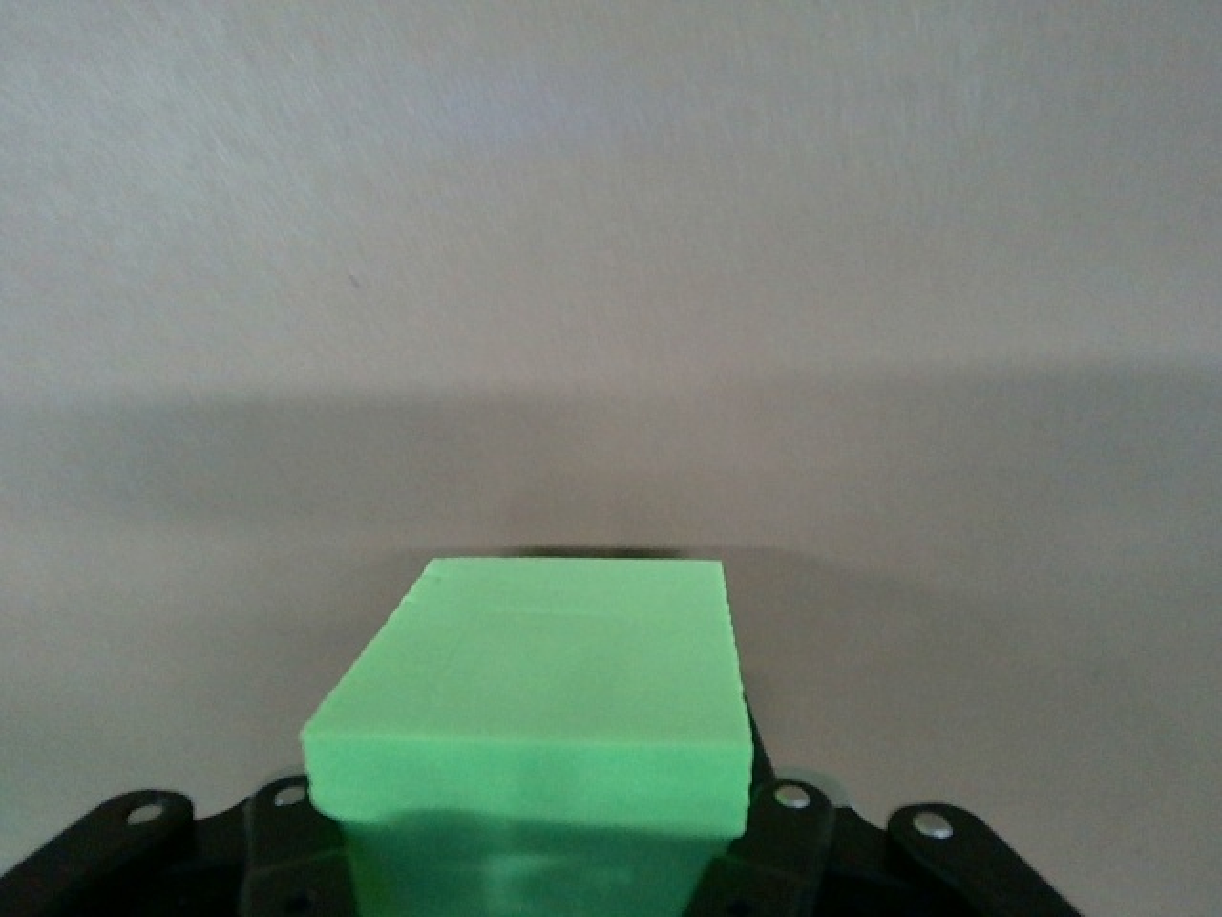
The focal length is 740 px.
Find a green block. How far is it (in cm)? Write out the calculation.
Location: (531, 746)
Opposite edges: (302, 737), (749, 737)
Apparent size = 749 - 302 = 447 px
Real size: about 5.8 cm
Depth = focal length * real size / apparent size = 740 * 5.8 / 447 = 9.6 cm
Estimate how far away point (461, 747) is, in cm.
9.4
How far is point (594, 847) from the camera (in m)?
0.097
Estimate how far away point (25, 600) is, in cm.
18.5
